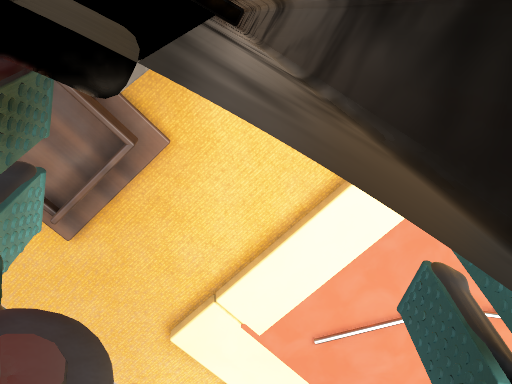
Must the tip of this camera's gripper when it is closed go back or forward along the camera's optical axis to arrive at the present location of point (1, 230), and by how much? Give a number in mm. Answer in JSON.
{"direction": "back", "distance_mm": 25}

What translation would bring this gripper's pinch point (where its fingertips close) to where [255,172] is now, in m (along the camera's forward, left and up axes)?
(0.413, -0.001, 0.026)

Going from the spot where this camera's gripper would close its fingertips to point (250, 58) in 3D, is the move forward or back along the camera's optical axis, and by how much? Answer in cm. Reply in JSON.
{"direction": "back", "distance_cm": 6.0}

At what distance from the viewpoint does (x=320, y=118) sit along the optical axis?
40 millimetres

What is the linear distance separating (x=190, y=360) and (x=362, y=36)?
0.63 meters

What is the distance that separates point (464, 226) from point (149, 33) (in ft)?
0.07

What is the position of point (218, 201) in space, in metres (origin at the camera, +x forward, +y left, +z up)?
(0.553, 0.046, -0.012)

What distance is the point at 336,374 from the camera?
0.64 metres

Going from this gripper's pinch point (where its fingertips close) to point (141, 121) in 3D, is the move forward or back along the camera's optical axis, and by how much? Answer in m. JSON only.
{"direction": "forward", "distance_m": 0.373}

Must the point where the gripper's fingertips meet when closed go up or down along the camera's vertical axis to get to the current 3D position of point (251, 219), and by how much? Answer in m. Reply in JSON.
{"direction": "down", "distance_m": 0.031}

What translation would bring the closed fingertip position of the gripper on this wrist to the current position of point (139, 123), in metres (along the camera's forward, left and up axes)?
(0.373, 0.128, 0.079)

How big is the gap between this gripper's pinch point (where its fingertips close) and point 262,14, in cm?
17.7

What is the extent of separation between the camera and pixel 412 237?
1.859ft

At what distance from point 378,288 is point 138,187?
33.1cm

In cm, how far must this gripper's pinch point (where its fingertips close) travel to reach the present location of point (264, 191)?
42.3

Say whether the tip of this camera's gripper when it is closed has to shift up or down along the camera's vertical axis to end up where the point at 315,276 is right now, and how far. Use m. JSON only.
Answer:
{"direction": "down", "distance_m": 0.105}

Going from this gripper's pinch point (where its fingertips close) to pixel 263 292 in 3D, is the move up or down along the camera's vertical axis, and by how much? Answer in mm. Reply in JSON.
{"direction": "down", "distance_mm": 126}

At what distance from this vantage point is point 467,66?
43mm

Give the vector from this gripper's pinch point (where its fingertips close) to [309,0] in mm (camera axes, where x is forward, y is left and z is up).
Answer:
(4, -17, 59)

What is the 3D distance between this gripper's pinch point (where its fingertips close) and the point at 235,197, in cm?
42.4
